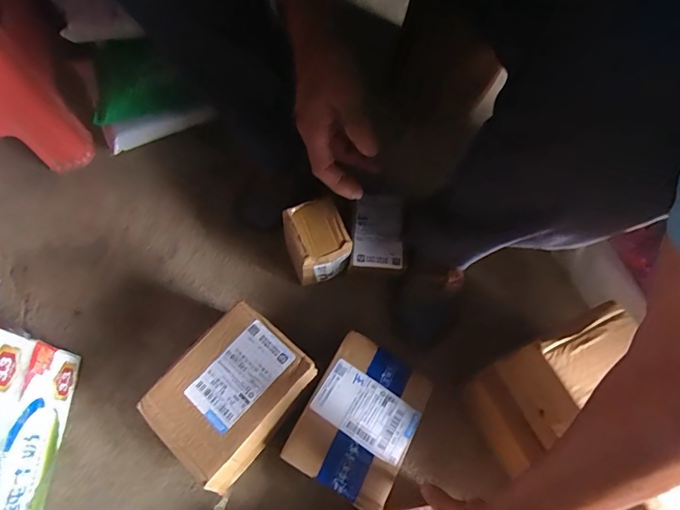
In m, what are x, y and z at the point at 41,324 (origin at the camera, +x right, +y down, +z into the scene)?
(-0.451, 0.105, 0.598)

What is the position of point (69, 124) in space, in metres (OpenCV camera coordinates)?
(-0.510, -0.244, 0.747)

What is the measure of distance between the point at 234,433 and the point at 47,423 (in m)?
0.249

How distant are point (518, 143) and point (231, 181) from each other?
477 millimetres

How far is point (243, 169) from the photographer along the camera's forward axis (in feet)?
2.354

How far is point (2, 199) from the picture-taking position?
25.58 inches

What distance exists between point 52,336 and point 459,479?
63.3cm

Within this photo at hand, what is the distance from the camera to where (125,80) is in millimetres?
662

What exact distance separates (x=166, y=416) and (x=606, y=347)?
0.514 m

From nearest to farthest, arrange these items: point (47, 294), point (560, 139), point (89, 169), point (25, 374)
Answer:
point (560, 139)
point (25, 374)
point (47, 294)
point (89, 169)

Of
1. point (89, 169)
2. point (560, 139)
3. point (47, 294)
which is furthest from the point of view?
point (89, 169)

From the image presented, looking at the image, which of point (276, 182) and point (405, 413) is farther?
point (276, 182)

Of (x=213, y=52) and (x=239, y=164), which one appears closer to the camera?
(x=213, y=52)

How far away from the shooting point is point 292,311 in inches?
26.14

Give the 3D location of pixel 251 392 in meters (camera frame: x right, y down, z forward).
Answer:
(-0.114, 0.174, 0.512)

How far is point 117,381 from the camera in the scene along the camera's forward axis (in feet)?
1.901

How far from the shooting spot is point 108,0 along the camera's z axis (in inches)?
26.13

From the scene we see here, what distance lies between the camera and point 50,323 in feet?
1.973

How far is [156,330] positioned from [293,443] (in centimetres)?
28.4

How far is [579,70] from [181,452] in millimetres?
579

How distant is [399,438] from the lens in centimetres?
52.0

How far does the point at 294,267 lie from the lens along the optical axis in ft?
2.247

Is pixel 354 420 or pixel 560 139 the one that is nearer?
pixel 560 139
